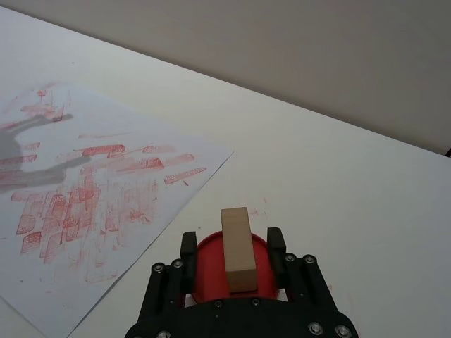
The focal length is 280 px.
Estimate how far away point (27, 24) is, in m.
0.51
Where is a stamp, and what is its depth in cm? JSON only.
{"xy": [237, 246], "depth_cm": 14.9}
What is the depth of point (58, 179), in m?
0.26
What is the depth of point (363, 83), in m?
0.33
